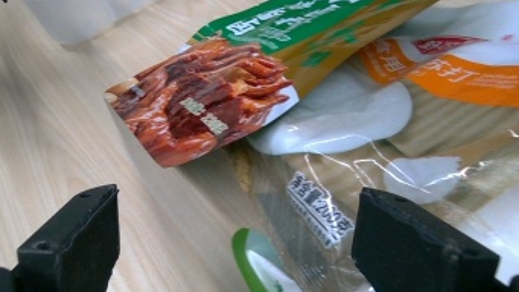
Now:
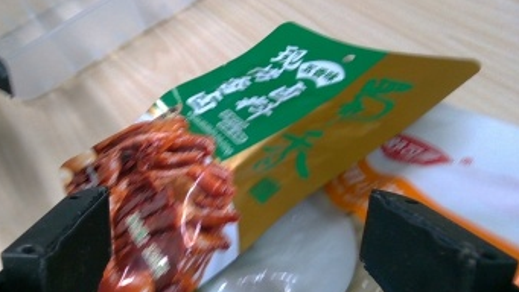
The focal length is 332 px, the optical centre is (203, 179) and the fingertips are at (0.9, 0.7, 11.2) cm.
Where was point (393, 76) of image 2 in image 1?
out of view
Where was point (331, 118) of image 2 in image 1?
[371, 12]
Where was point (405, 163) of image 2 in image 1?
[444, 51]
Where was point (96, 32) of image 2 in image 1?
out of view
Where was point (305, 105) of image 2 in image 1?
[343, 13]
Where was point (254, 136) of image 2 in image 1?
[297, 36]
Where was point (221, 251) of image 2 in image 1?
[280, 103]
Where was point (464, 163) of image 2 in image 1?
[505, 40]
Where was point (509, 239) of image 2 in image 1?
out of view
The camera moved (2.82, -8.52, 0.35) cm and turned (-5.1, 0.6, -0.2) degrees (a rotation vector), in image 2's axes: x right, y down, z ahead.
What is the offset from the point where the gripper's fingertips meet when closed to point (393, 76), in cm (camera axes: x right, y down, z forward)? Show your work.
In image 1: out of view, so can't triangulate
Estimated depth ≈ 19.5 cm
Right of the camera = (x - centre x) × depth / focal length = (393 - 203) × 19.5 / 332 = 11.2 cm
Down from the camera = (y - centre y) × depth / focal length = (76 - 179) × 19.5 / 332 = -6.0 cm
From the fingertips = (right, down, depth) - fingertips = (11.2, -6.0, 19.5) - (0.9, 0.7, 11.2) = (10.3, -6.7, 8.3) cm
Between the fingers? no
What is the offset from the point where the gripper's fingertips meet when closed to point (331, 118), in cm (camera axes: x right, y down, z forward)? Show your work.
In image 1: (371, 12)
Lens distortion: small
Without the rotation = (371, 12) rotated by (5.1, -0.6, 0.2) degrees = (376, -25)
Shift in y = -25 - 118 = -143 px
Pixels from centre = -25 - 179 = -204 px
Depth = (focal length × move down - pixels from centre × move ahead) / shift = (332 × (-8.52) - (-204) × 0.35) / (-143) = (-2828.64 - (-71.4)) / (-143) = -2757.24 / (-143) = 19.3 cm
Right of the camera = (x - centre x) × depth / focal length = (331 - 203) × 19.3 / 332 = 7.4 cm
Down from the camera = (y - centre y) × depth / focal length = (118 - 179) × 19.3 / 332 = -3.5 cm
From the fingertips = (right, down, depth) - fingertips = (7.4, -3.5, 19.3) - (0.9, 0.7, 11.2) = (6.5, -4.2, 8.1) cm
Between the fingers? no
